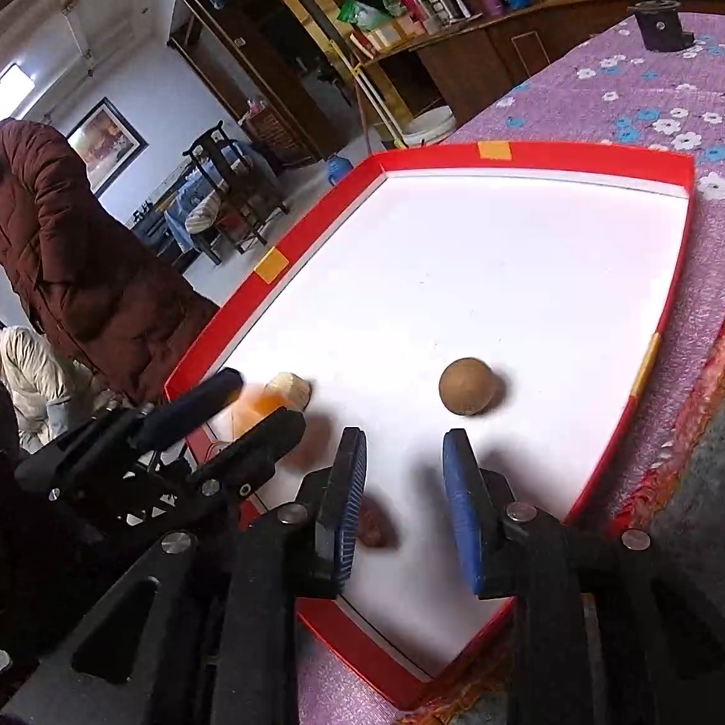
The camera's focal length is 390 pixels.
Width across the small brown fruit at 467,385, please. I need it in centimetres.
around 2.1 centimetres

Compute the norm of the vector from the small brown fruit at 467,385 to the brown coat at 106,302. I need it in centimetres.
around 88.6 centimetres

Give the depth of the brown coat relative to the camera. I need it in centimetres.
around 69.2 centimetres

